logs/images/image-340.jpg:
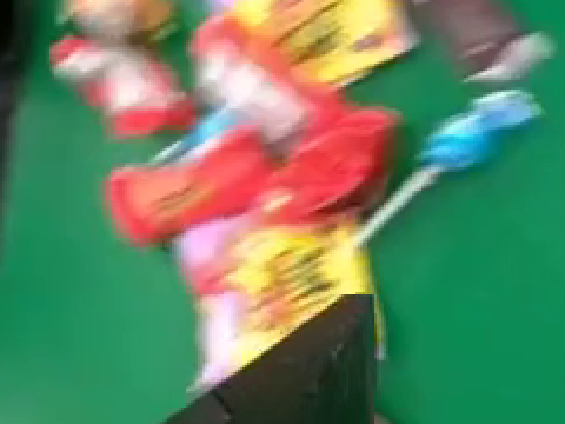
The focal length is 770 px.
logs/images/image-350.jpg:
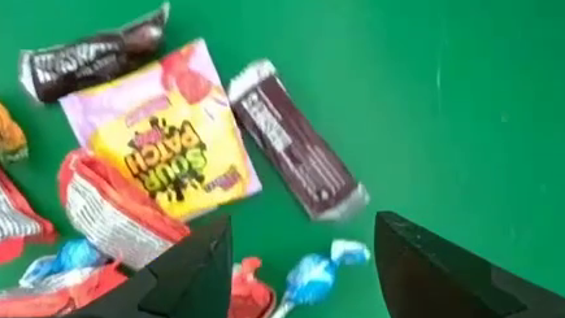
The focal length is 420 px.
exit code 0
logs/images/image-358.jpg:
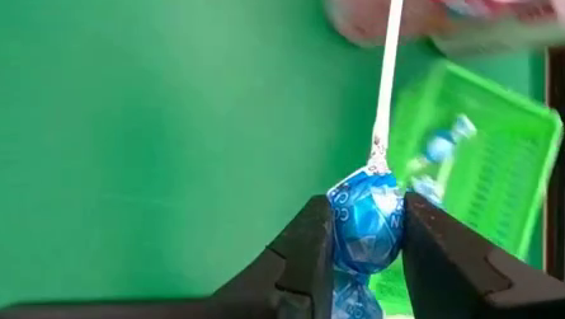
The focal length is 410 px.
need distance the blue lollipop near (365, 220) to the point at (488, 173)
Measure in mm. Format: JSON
{"answer_mm": 253}

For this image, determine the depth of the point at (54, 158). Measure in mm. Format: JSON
{"answer_mm": 238}

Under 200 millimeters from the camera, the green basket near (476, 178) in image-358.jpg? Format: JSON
{"answer": false}

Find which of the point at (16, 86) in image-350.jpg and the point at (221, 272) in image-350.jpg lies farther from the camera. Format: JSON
{"answer": "point at (16, 86) in image-350.jpg"}

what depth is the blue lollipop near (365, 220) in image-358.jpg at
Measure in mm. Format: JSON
{"answer_mm": 94}

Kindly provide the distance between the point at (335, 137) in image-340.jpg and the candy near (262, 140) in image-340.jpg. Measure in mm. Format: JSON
{"answer_mm": 40}

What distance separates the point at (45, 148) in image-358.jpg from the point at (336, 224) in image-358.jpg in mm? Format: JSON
{"answer_mm": 199}

